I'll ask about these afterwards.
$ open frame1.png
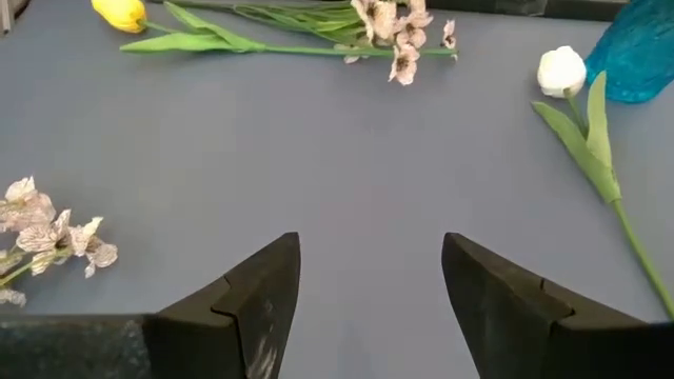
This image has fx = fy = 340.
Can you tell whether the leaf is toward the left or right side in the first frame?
Right.

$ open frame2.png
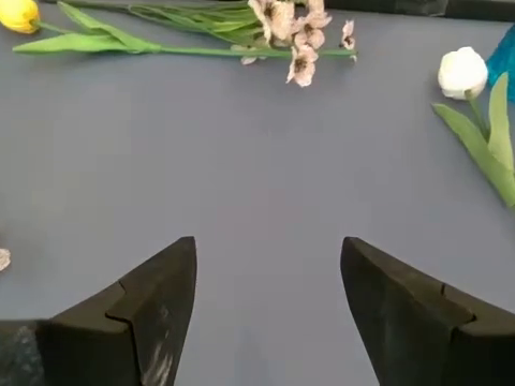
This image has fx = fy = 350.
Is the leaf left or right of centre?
Right.

